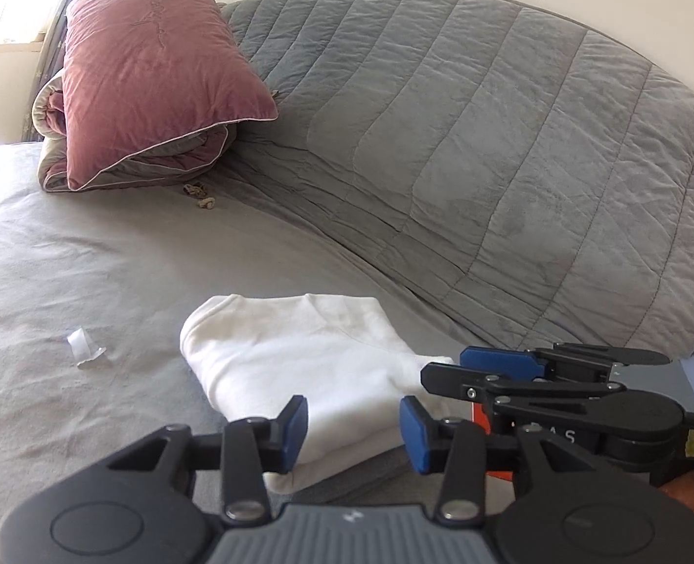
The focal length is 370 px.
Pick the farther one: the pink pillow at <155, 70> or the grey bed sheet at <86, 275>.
Probably the pink pillow.
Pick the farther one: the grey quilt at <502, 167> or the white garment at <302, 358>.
Probably the grey quilt.
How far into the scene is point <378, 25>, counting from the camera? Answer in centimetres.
70.0 cm.
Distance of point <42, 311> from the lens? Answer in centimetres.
Around 29.5 cm.
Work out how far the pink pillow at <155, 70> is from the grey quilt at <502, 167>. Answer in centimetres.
~61.2 cm
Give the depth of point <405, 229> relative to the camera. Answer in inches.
Point <405, 229> sits about 25.1 in away.
